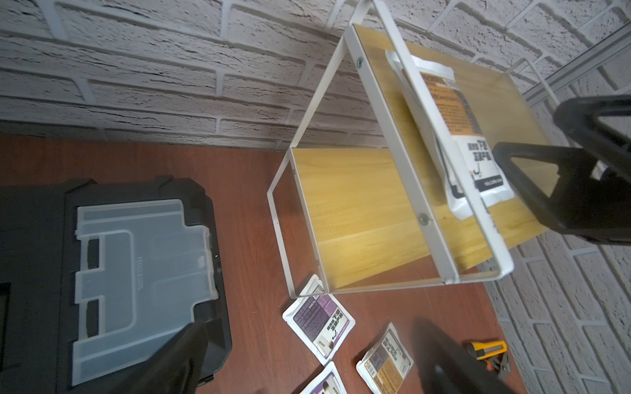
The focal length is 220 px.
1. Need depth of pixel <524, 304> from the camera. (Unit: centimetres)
59.5 centimetres.
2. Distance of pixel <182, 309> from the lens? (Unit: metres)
0.197 metres.
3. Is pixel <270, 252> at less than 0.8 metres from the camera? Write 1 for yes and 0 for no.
1
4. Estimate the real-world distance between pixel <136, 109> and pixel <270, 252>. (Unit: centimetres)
31.4 centimetres.
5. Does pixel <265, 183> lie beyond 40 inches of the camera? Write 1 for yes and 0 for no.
0
